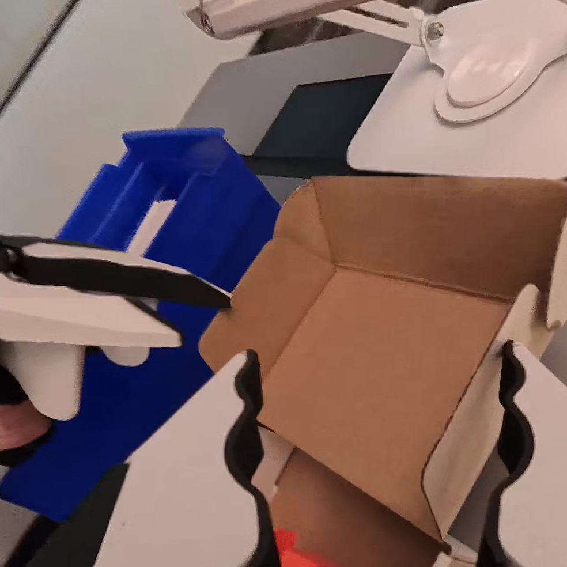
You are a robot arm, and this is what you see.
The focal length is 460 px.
Measured point to point, the white stand at pixel (518,74) and the point at (543,394) are 298mm apart.
As far as I can tell, the blue bin at pixel (189,223) is 356mm from the camera.
The distance of the point at (61,503) from the point at (237,542) is about 328mm.
